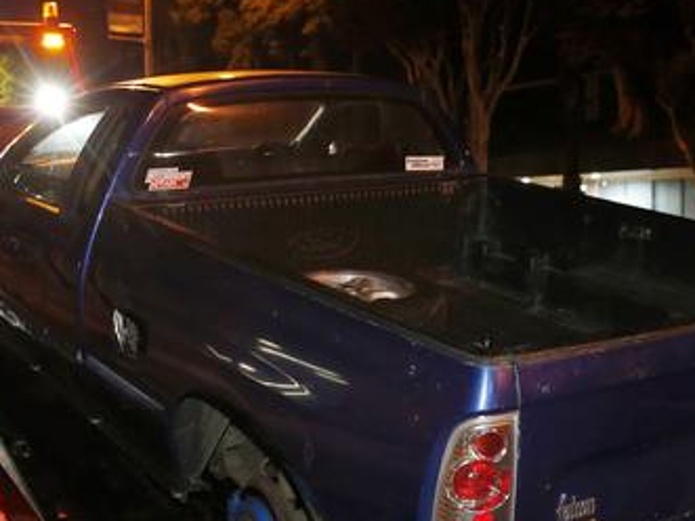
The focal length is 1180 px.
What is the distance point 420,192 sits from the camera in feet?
18.4

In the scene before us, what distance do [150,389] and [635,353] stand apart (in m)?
2.00

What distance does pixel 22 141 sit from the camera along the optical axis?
608cm

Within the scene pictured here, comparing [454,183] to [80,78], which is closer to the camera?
[454,183]

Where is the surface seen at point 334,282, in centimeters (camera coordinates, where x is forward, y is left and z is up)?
(494, 5, -9)

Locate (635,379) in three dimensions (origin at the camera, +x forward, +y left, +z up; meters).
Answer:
(3.27, -0.81, -0.33)

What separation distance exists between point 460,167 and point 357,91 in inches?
25.7

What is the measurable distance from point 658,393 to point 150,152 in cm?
257

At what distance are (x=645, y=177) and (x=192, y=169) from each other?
27.0 meters

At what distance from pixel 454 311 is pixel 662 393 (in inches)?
65.9

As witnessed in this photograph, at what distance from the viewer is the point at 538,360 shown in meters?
3.10

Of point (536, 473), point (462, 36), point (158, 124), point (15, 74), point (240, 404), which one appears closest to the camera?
point (536, 473)

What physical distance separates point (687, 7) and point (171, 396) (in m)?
16.8

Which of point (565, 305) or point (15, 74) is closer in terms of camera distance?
point (565, 305)

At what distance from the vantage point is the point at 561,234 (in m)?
5.24

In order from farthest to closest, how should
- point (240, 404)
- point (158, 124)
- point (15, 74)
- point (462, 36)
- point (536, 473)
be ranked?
point (462, 36)
point (15, 74)
point (158, 124)
point (240, 404)
point (536, 473)

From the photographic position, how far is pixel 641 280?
195 inches

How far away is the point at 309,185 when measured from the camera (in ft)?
17.7

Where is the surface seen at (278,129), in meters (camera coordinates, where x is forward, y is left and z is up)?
(5.87, 0.34, 0.65)

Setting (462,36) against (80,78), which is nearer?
(80,78)

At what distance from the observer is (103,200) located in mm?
4877

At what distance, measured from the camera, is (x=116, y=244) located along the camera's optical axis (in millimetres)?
4692

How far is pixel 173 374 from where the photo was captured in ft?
14.1
